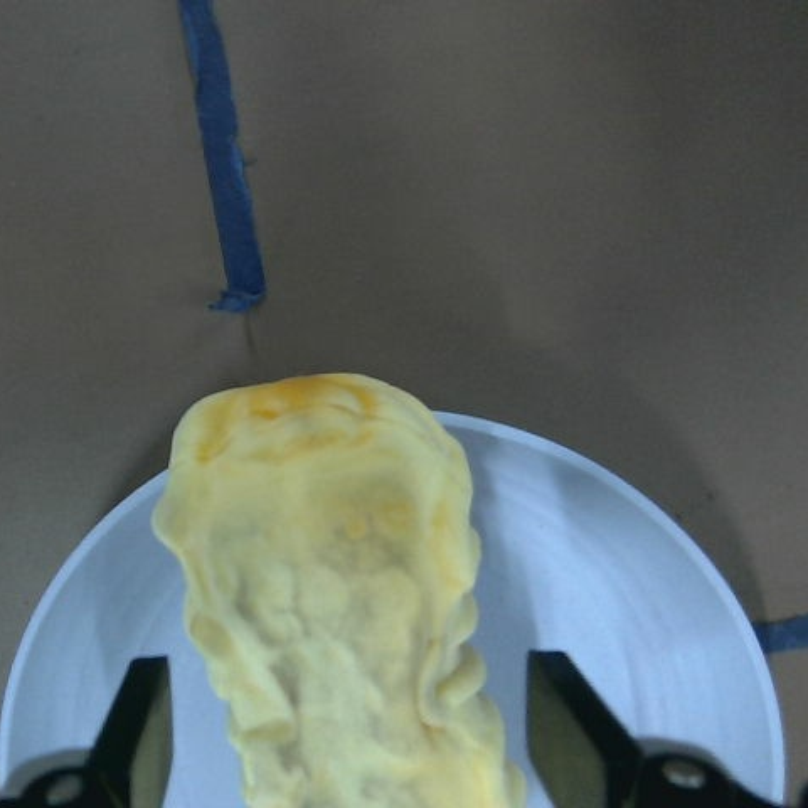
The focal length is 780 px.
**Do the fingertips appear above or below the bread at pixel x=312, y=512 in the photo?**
The fingertips appear below the bread at pixel x=312, y=512 in the photo.

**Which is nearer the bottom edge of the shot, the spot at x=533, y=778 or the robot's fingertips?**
The spot at x=533, y=778 is nearer the bottom of the shot than the robot's fingertips.

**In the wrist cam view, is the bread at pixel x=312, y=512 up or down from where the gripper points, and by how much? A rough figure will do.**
3 centimeters up relative to the gripper axis.

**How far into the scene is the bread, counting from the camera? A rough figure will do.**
Roughly 16 centimeters.

